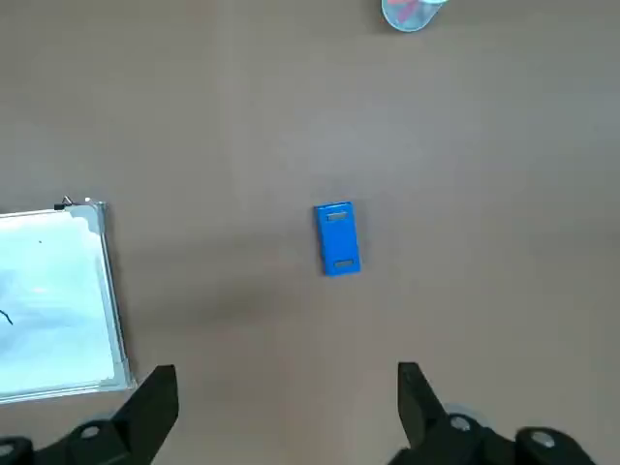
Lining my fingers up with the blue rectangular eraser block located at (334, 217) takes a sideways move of 4.2 cm right.
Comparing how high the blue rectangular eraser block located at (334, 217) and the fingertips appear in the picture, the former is higher.
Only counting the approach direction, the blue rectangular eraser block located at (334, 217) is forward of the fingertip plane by 40.8 cm.
